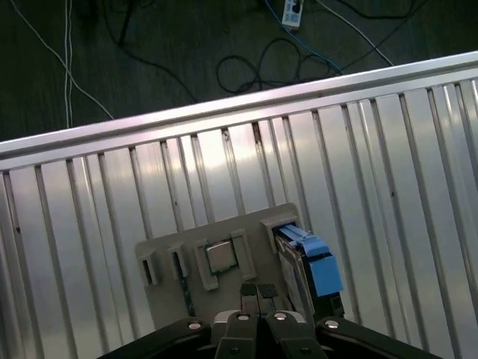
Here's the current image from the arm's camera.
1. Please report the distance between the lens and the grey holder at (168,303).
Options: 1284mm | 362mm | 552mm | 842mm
362mm
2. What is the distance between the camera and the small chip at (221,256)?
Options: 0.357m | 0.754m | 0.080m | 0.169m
0.357m
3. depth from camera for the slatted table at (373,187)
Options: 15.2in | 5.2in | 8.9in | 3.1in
15.2in
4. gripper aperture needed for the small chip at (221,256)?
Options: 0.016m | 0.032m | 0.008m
0.032m
